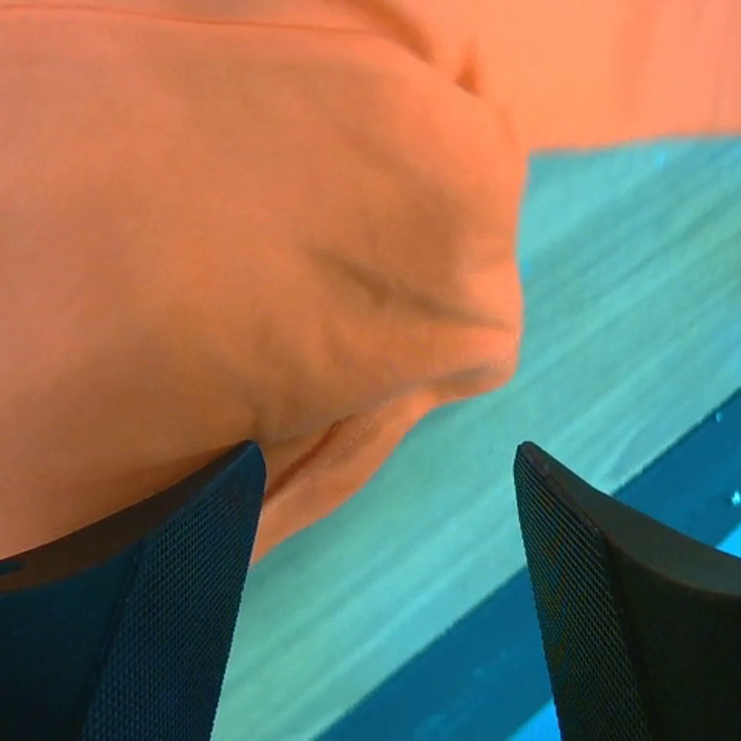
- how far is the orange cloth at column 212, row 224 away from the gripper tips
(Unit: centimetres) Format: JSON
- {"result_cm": 6.6}
